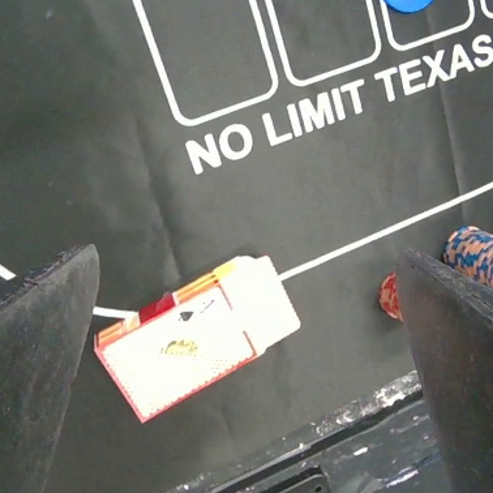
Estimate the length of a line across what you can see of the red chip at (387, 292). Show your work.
Physical size ≈ 2.8 cm
Endpoints: (386, 278), (391, 315)
Apparent size = √((391 - 386)² + (315 - 278)²) = 37 px
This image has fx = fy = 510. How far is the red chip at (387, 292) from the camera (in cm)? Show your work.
Distance from the camera = focal length · physical size / apparent size = 510 · 2.8 / 37 = 38.6 cm
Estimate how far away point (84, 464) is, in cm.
36.1
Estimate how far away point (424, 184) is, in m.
0.389
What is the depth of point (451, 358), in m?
0.110
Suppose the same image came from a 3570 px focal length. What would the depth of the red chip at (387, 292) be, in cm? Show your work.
Distance from the camera = focal length · physical size / apparent size = 3570 · 2.8 / 37 = 270.2 cm
